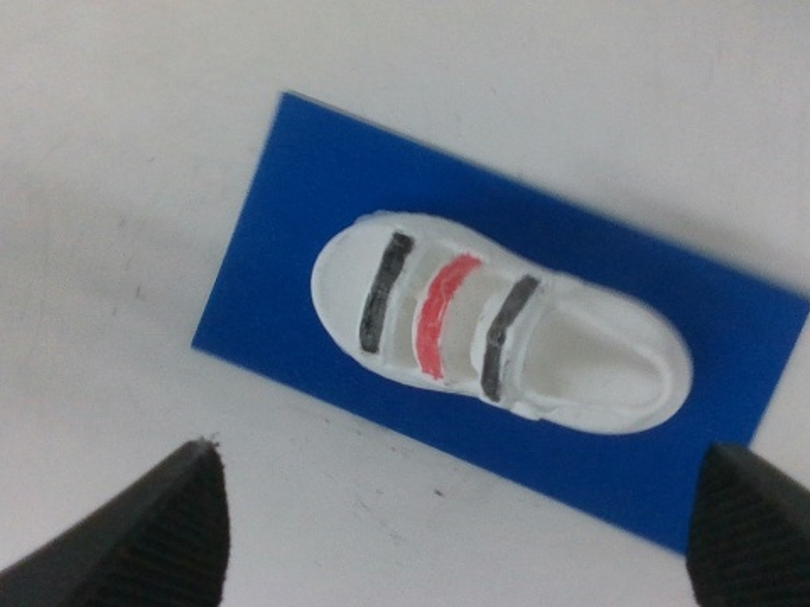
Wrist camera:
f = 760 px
Relative to the jaws, the side-to-side position of the shoe is 1.7 centimeters right.
The camera sees the shoe at a depth of 22.4 centimeters.
